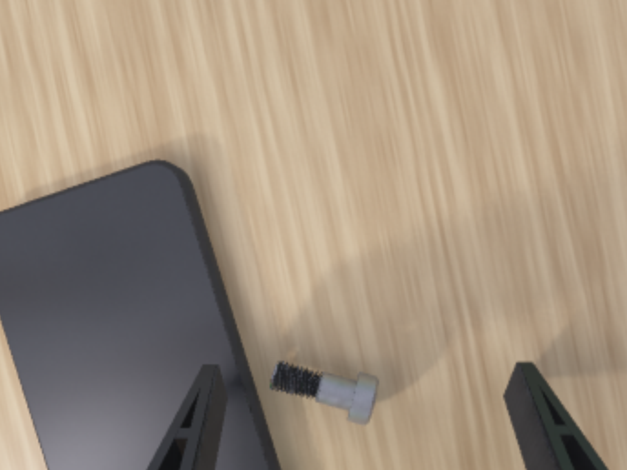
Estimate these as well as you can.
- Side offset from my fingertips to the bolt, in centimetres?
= left 1.1
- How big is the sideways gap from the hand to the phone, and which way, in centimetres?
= left 7.7
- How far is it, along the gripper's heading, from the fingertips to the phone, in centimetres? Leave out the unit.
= 1.0
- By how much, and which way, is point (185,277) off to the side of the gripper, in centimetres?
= left 5.7
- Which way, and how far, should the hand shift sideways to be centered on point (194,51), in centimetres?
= left 5.5
